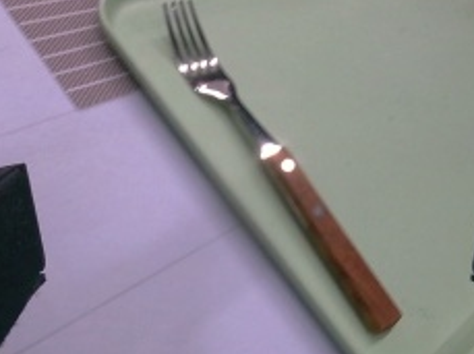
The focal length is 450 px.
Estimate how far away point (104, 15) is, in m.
0.24
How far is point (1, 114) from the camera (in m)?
0.21
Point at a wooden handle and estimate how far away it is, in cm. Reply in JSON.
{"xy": [375, 307], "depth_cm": 20.1}
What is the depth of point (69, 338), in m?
0.17
